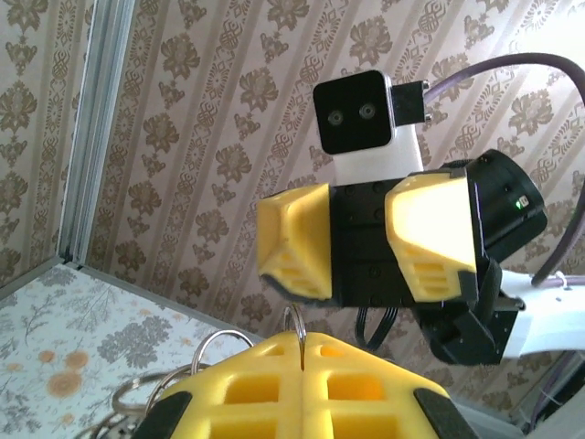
Operator: Quick one: the surface at (505, 191) nearer the lens than the surface at (183, 162)? Return a boolean.
Robot: True
Operator: What distance is there between the surface at (505, 191) and the surface at (183, 162)?
Robot: A straight line from the surface at (505, 191) to the surface at (183, 162) would be 21.8 in long.
Operator: For this image, determine the depth of the surface at (244, 133).
Robot: The depth of the surface at (244, 133) is 24.6 in.
Operator: The surface at (72, 228) — depth?
Robot: The surface at (72, 228) is at a depth of 27.7 in.
Operator: Please tell me whether the surface at (531, 78) or the surface at (473, 378) is farther from the camera.
Robot: As for the surface at (531, 78) and the surface at (473, 378), the farther away is the surface at (473, 378).
